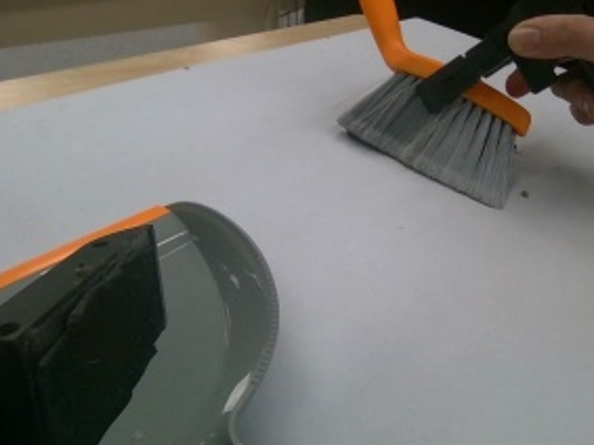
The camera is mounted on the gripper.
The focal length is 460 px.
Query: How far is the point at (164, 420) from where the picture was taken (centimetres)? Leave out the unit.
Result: 17.7
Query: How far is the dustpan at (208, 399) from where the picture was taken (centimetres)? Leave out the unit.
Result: 18.2
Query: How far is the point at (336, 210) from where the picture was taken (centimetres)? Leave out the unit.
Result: 28.7
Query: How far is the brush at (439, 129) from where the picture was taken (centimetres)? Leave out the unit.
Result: 32.9
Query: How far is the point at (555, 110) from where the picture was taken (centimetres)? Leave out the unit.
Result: 44.8
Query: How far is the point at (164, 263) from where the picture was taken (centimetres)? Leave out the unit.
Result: 24.2
